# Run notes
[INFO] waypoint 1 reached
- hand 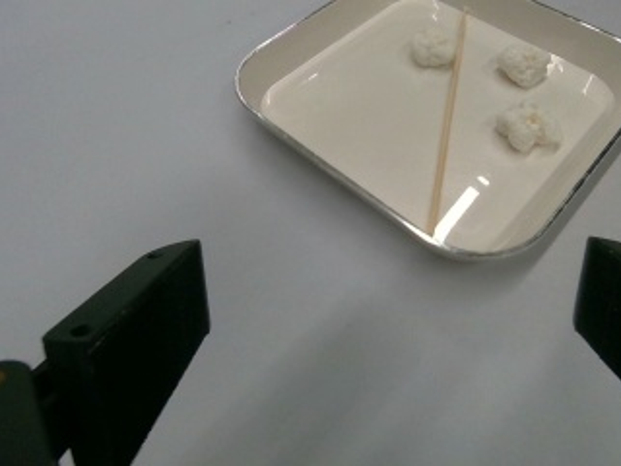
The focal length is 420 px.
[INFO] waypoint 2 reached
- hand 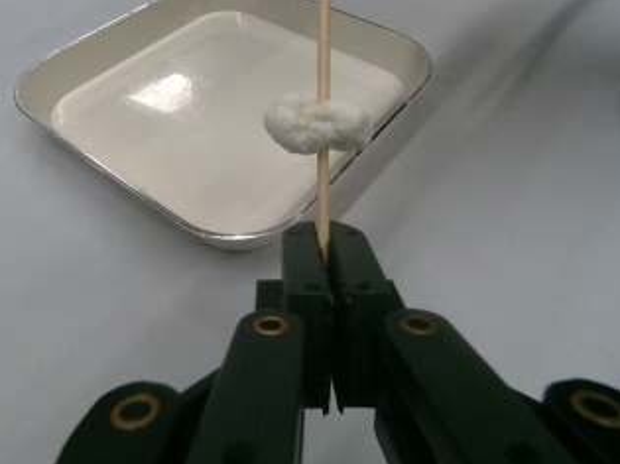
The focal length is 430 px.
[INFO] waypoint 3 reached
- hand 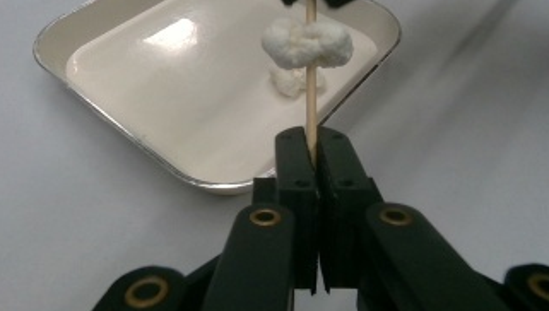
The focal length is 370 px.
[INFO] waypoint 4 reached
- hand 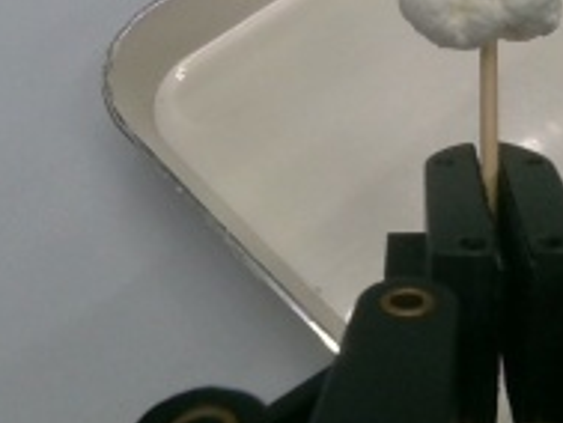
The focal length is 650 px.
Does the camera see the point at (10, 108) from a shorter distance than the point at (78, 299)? Nope.
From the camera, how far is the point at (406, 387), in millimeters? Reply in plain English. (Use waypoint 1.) The depth is 136 mm.
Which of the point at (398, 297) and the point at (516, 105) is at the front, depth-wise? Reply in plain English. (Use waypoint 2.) Going with the point at (398, 297).
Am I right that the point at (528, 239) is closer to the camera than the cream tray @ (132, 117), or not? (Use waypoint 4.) Yep.
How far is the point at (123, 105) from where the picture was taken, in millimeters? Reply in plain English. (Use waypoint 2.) Maybe 200 mm.
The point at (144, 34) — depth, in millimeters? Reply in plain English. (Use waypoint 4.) 180 mm or so.
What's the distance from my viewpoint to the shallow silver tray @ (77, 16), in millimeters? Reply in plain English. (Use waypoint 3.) It's about 197 mm away.
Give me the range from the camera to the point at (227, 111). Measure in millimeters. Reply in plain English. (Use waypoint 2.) Its depth is about 201 mm.
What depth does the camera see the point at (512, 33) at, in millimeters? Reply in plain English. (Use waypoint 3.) It's about 226 mm away.
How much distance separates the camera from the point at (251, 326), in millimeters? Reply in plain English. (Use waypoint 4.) The depth is 159 mm.
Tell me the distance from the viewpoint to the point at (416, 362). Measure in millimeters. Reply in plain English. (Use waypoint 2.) It's 62 mm away.
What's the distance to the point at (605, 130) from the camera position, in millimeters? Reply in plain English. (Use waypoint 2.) Estimated at 211 mm.
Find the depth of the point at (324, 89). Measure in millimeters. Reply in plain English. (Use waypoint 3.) I'd say 190 mm.
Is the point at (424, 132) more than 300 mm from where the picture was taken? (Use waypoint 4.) Nope.
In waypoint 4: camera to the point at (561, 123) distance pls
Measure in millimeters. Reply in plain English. Around 174 mm.
